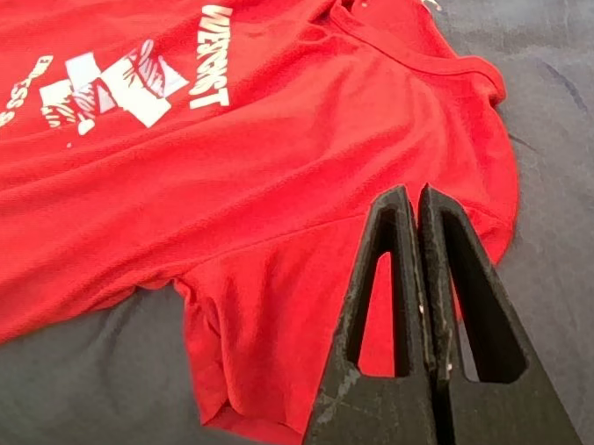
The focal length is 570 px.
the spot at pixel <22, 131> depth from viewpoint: 37 cm.
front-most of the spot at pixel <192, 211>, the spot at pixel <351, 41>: The spot at pixel <192, 211>.
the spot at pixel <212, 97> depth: 33 cm.
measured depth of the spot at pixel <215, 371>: 25 cm.
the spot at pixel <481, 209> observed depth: 22 cm.
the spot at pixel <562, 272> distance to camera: 20 cm.
